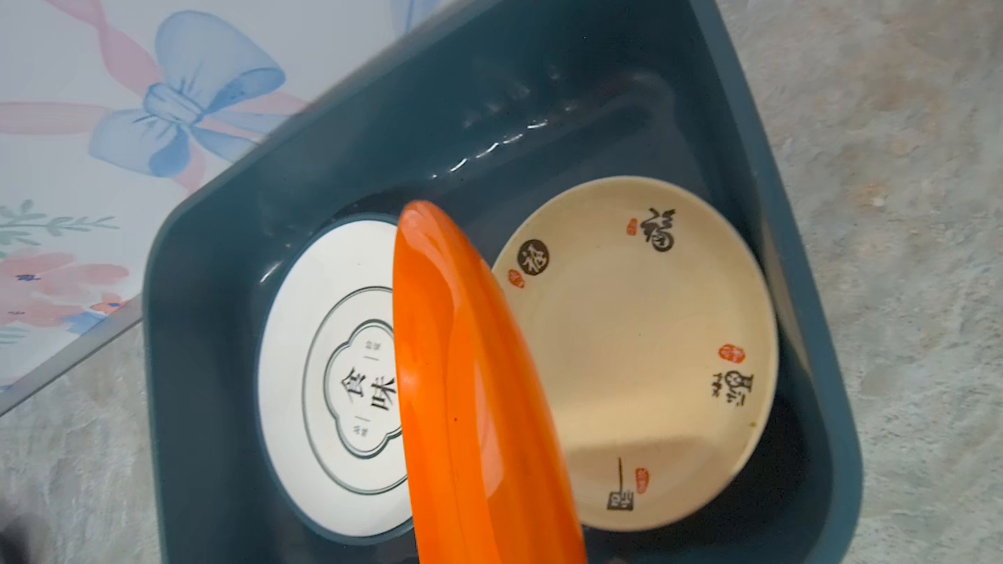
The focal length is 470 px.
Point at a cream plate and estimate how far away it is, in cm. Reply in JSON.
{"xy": [627, 276], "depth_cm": 22.7}
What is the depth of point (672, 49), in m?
0.212
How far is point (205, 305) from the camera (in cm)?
31.0
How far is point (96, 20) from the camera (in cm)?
23.9
